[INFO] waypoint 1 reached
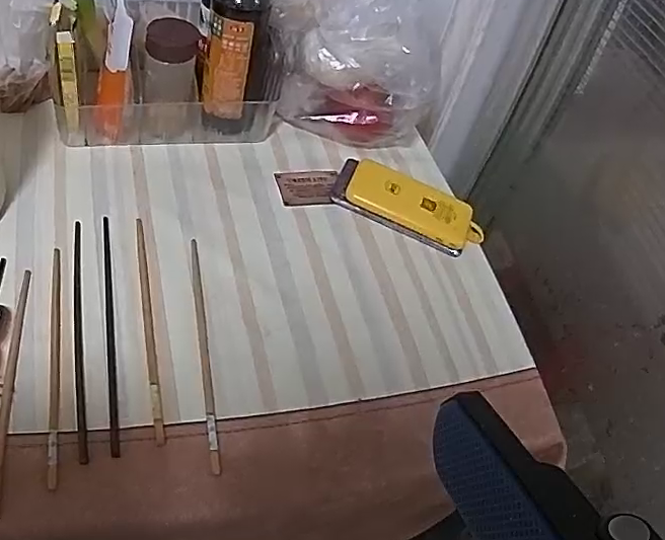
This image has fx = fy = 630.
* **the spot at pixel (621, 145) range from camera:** 25.9 inches.
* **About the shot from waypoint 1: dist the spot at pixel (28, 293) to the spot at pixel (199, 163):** 9.6 inches.
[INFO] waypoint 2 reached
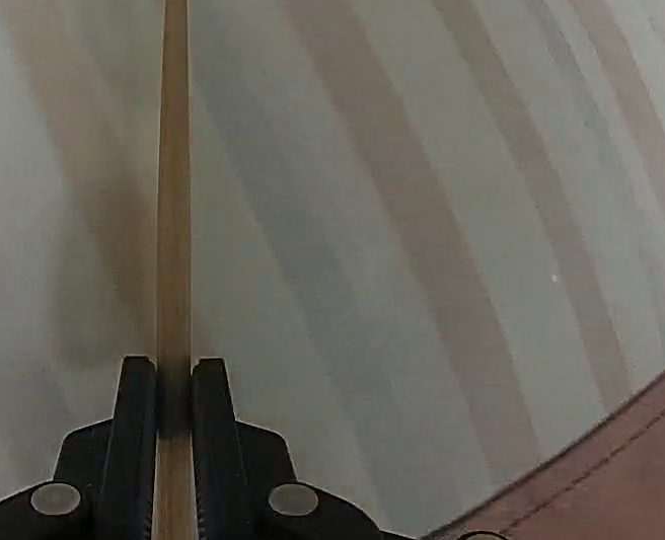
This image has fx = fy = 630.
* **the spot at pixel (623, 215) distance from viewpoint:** 6.4 inches.
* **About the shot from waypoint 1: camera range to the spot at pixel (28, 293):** 20.6 inches.
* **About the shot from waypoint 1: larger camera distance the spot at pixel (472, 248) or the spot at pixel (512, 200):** The spot at pixel (512, 200).
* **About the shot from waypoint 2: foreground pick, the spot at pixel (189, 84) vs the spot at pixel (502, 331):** The spot at pixel (189, 84).
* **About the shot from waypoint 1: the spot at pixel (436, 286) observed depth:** 25.8 inches.
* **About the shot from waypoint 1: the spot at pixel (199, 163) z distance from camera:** 26.6 inches.
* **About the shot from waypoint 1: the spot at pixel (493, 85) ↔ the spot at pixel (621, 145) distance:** 7.8 inches.
